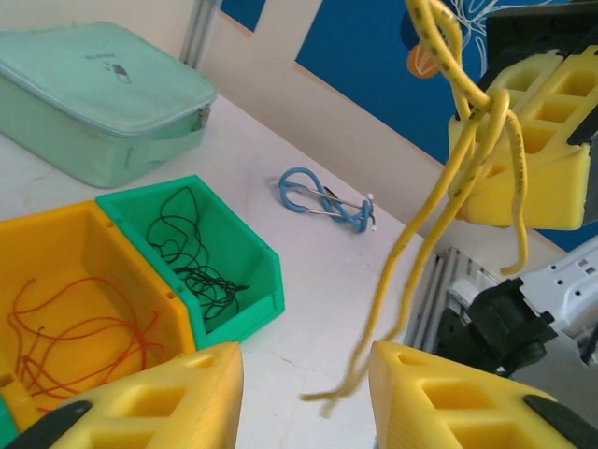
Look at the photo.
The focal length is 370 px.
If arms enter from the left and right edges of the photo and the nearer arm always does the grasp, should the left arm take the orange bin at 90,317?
yes

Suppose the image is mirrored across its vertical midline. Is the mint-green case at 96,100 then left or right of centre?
right

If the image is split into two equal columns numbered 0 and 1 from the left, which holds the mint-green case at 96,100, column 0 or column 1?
column 0

